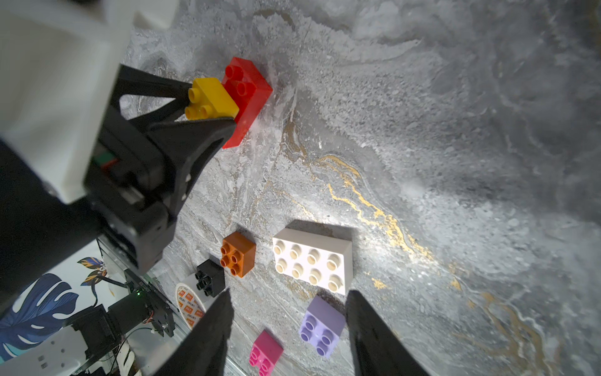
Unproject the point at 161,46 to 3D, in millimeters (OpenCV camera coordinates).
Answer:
(-141, -140, 229)

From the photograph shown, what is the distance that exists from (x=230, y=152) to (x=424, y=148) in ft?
0.54

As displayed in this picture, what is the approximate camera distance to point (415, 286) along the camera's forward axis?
0.14 meters

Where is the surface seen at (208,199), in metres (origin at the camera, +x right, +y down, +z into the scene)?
(-0.099, 0.017, 0.253)

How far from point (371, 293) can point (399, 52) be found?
0.15m

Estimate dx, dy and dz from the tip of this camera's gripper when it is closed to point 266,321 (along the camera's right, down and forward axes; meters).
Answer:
(-0.030, 0.102, 0.155)

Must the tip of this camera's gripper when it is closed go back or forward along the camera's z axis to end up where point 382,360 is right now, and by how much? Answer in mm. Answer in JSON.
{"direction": "back", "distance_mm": 33}

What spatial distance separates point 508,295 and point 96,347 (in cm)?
58.3

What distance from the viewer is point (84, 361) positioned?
35.5cm

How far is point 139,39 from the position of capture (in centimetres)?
24.8

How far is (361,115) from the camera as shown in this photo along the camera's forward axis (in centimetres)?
13.5

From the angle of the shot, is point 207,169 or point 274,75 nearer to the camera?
point 274,75

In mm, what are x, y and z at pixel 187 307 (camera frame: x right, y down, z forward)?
(-167, 185, 337)

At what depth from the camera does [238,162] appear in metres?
0.21

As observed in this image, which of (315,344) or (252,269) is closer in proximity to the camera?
(315,344)

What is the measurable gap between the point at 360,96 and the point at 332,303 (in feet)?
0.53

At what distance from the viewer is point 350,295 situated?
0.312ft

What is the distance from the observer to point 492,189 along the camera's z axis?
0.11 m

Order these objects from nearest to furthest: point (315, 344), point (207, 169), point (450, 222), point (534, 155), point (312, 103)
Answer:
point (534, 155)
point (450, 222)
point (312, 103)
point (315, 344)
point (207, 169)

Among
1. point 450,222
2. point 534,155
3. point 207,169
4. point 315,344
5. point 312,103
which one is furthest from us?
point 207,169

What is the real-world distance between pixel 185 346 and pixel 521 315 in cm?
16.9

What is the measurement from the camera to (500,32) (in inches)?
3.73

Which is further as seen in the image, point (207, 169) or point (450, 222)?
point (207, 169)

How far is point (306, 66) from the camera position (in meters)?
0.15

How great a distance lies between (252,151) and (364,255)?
0.412ft

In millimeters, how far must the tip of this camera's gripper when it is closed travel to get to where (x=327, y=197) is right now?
84

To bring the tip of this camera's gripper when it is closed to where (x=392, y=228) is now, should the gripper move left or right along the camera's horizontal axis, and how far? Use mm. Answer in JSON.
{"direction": "right", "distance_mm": 68}
